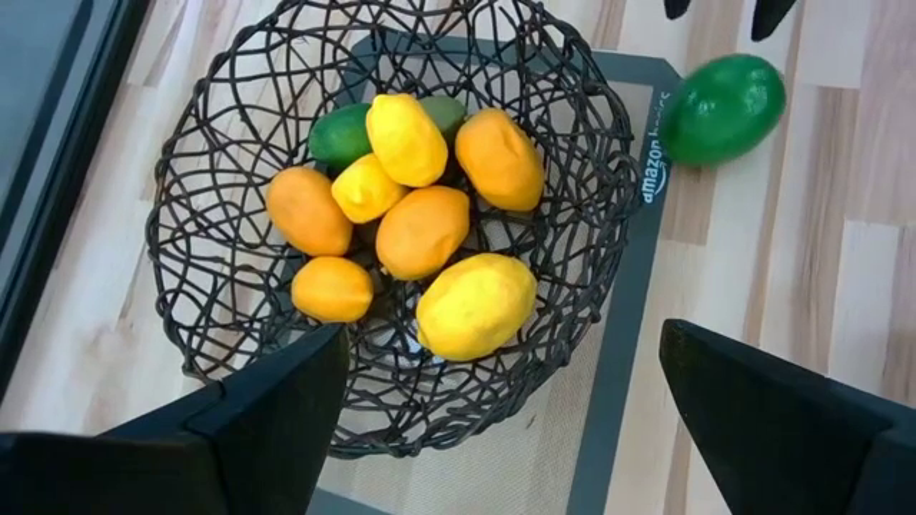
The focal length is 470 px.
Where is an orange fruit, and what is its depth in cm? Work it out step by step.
Position in the image: (309, 221)
Opposite edges: (285, 169), (328, 255)
Apparent size = √((328 - 285)² + (255 - 169)²) = 96 px
Physical size ≈ 7.3 cm
Distance = focal length · physical size / apparent size = 470 · 7.3 / 96 = 35.7 cm
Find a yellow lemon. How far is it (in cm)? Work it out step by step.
Position in the image: (405, 136)
Opposite edges: (378, 94), (431, 183)
Apparent size = √((431 - 378)² + (183 - 94)²) = 104 px
Physical size ≈ 6.7 cm
Distance = focal length · physical size / apparent size = 470 · 6.7 / 104 = 30.3 cm
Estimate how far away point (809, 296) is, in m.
0.320
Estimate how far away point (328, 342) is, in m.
0.093
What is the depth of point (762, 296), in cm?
32.6
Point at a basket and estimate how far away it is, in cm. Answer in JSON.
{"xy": [488, 52], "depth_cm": 40.4}
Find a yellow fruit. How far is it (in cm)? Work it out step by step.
Position in the image: (475, 308)
Opposite edges: (431, 350), (519, 262)
Apparent size = √((519 - 431)² + (350 - 262)²) = 124 px
Physical size ≈ 8.1 cm
Distance = focal length · physical size / apparent size = 470 · 8.1 / 124 = 30.7 cm
